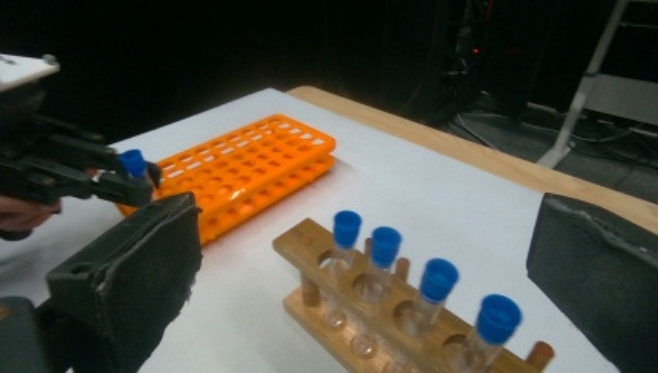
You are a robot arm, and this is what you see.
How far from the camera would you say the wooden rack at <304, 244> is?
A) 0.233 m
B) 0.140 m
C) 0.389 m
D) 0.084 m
A) 0.233 m
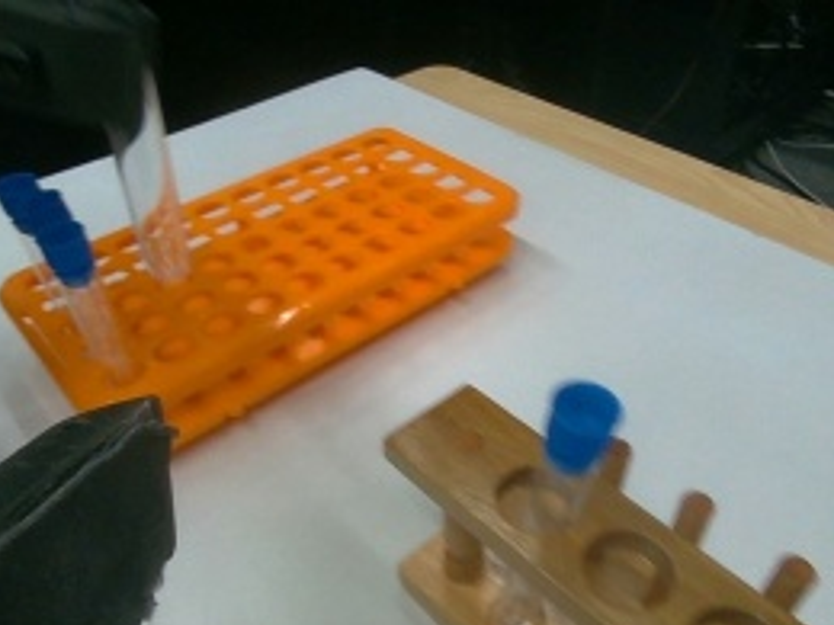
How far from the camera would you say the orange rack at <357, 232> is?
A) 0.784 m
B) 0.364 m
B) 0.364 m
